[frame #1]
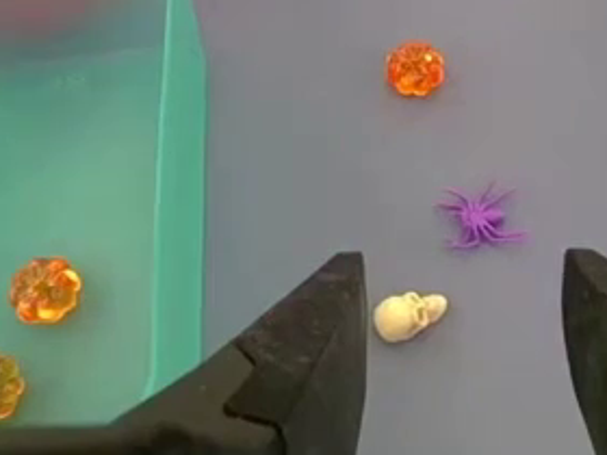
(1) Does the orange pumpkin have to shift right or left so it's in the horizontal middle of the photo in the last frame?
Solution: Left
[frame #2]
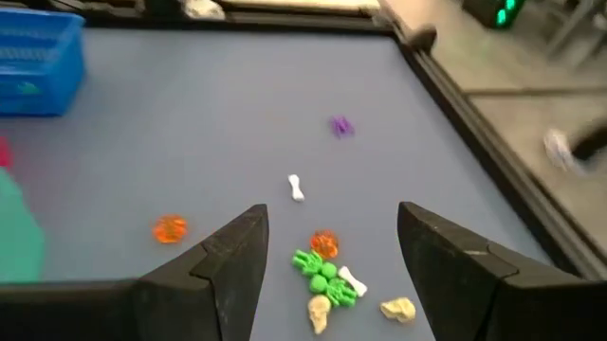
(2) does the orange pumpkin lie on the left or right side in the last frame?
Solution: Left
